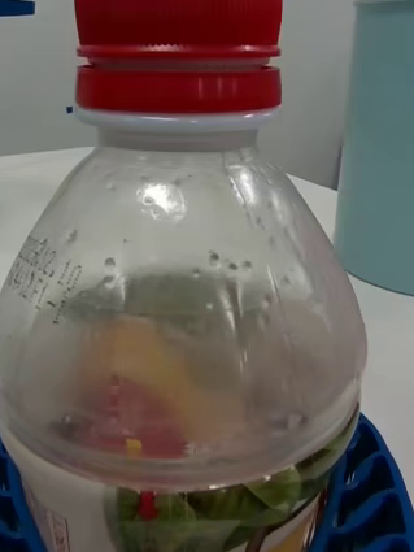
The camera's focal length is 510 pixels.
> How far away does the spot at pixel x=366, y=374 sit from the point where this was shot? Measure in m. Just the number.
0.33
> How far away does the spot at pixel x=65, y=122 sit from the point where this was shot? Measure in m. Just the number.
1.38
> How far away does the spot at pixel x=267, y=127 sit from the point where this was shot? Measure in m. Just the number.
1.71
> How far away does the spot at pixel x=318, y=37 sit from the point where this was shot? Measure in m. Just the number.
1.67
> How far away does the spot at pixel x=20, y=35 sit from the point where this was shot? Measure in m. Just the number.
1.23
> How far away does the spot at pixel x=378, y=365 sit from the point where this was shot? Measure in m. Just the number.
0.33
> distance camera the spot at pixel x=52, y=104
Measure in m. Just the number.
1.34
